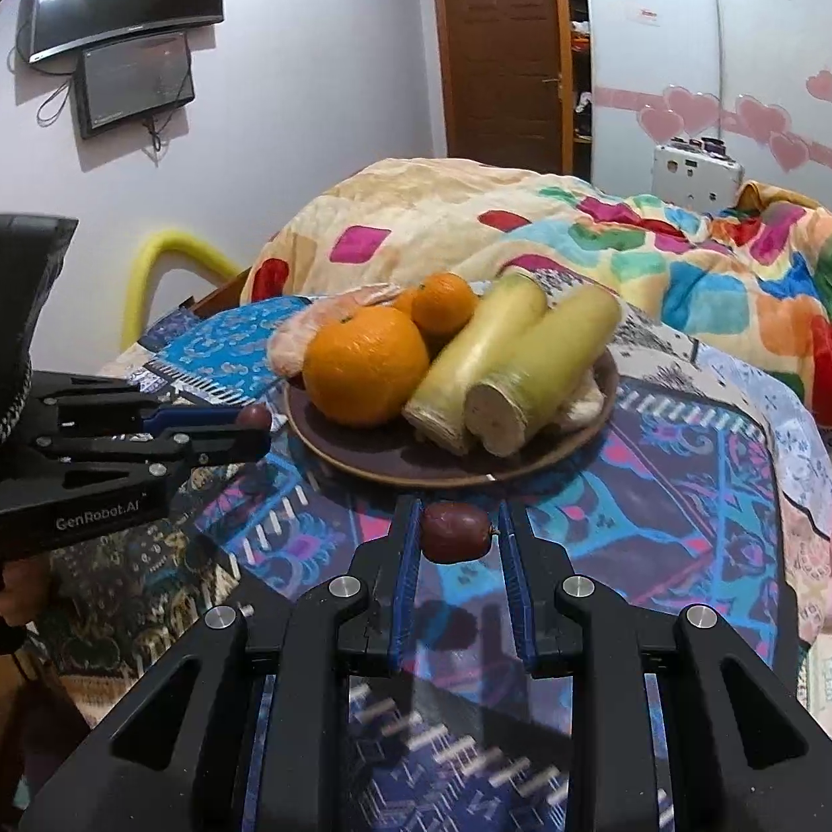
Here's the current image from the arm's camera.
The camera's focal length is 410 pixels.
Planning a pinch grasp on the stalks: how wide is it in m?
0.035 meters
which is deeper the colourful blanket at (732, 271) or the stalks
the colourful blanket
For the log: distance between the colourful blanket and the plate at (402, 466) in m?
0.553 meters
